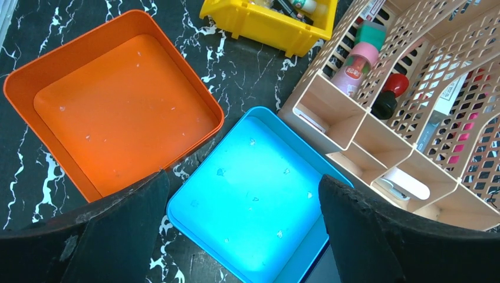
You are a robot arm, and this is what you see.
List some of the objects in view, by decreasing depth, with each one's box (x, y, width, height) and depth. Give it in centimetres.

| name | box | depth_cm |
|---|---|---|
| beige plastic basket | [278, 0, 222, 230] | 44.8 |
| white box | [414, 55, 57, 69] | 39.3 |
| red and black bottle | [371, 74, 38, 46] | 38.8 |
| pink bottle | [331, 42, 48, 54] | 38.4 |
| blue plastic tray | [167, 107, 185, 176] | 36.4 |
| white plastic object | [380, 167, 50, 33] | 35.2 |
| yellow plastic bin | [200, 0, 137, 57] | 34.7 |
| orange plastic tray | [4, 11, 220, 191] | 34.4 |

